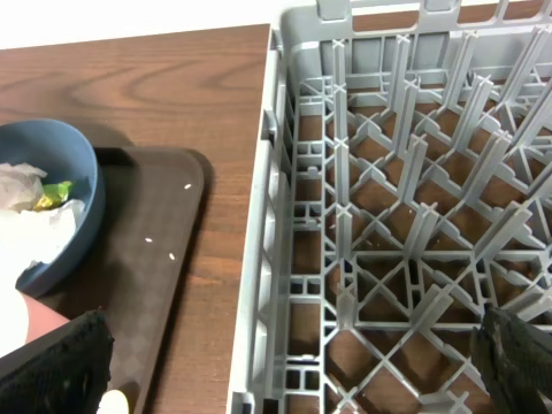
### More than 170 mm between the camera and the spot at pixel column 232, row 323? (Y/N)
Y

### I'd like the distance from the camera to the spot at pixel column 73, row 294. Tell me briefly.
337 mm, roughly.

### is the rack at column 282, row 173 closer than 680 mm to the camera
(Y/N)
Y

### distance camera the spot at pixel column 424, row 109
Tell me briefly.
Roughly 364 mm from the viewpoint.

